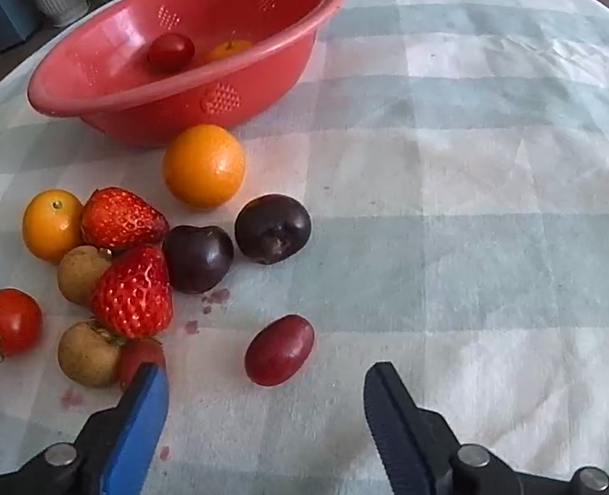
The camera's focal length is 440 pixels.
Operator: Point column 299, row 494 or point column 461, row 19: which one is nearer the camera?
Robot: point column 299, row 494
Operator: What's the distance from my viewpoint to point column 351, row 97 (millimeters)?
Robot: ~234mm
Operator: Assess if point column 33, row 449 is at a larger distance from the camera than point column 101, row 90. (yes/no)
Robot: no
